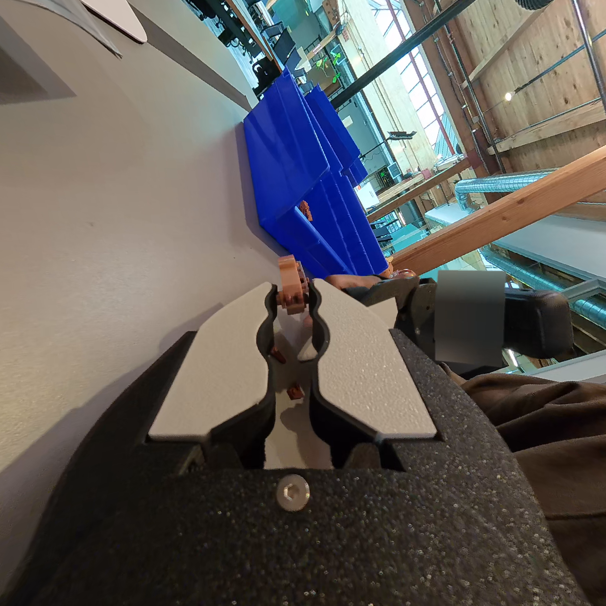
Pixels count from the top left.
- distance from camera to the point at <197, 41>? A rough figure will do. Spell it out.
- Forty-five centimetres.
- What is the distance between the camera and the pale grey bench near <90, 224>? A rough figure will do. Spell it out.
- Fourteen centimetres.
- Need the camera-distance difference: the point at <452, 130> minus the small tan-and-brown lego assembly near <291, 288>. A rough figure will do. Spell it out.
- Four hundred ninety-three centimetres.
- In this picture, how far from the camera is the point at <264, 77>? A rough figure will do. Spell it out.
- Three hundred fifty-two centimetres.
